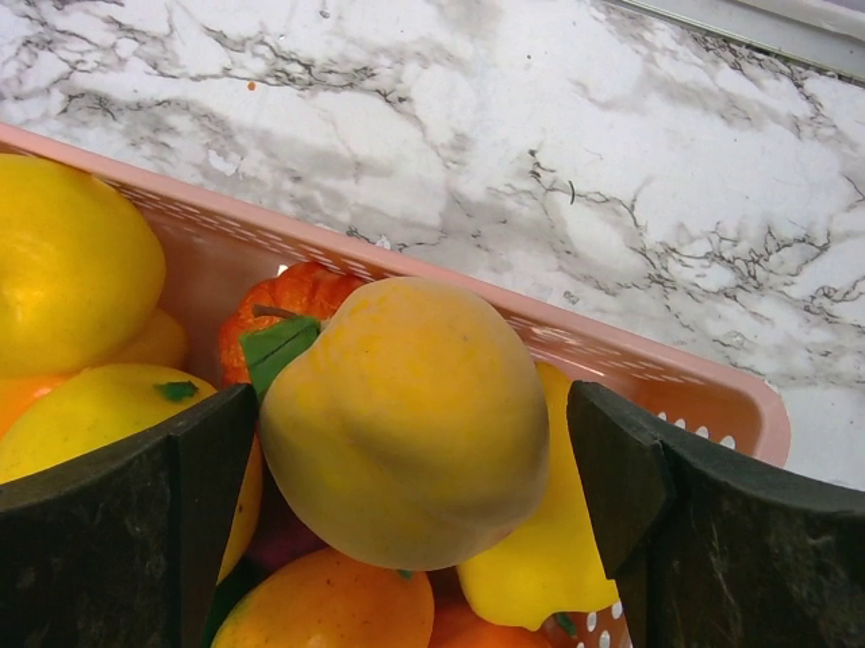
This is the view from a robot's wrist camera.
(1) How far away along the pointing direction is the pink basket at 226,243 from the gripper fingertips? Report lengths in millimetres. Leave out the unit.
Solution: 107
(2) How far to the left or right of where the gripper is pointing is the food at 329,600? Report lengths in millimetres. Leave out the unit. Use signs: + is right.
Solution: -25
(3) Test item: indicate whether the pink basket is located left or right of the gripper.
Solution: left
(4) Am I, at my fingertips, closer than 74 mm to the yellow pear-shaped fruit at 407,428? Return a boolean.
Solution: True
